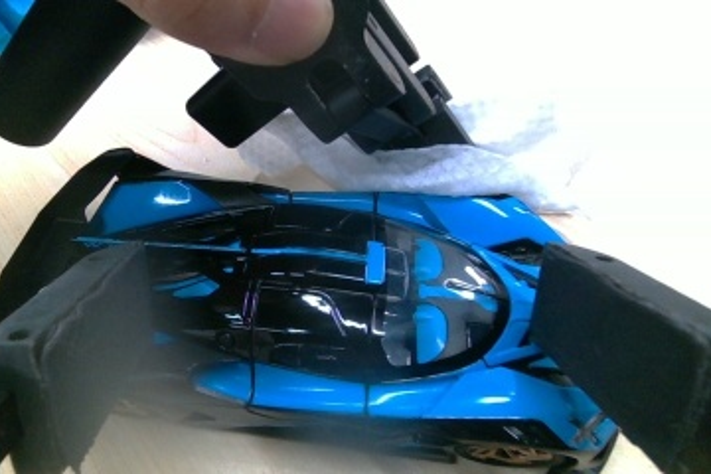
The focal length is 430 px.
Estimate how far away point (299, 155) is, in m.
0.138
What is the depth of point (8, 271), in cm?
9.9
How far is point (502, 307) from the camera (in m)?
0.098
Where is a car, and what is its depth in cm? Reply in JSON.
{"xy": [344, 301], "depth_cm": 9.5}
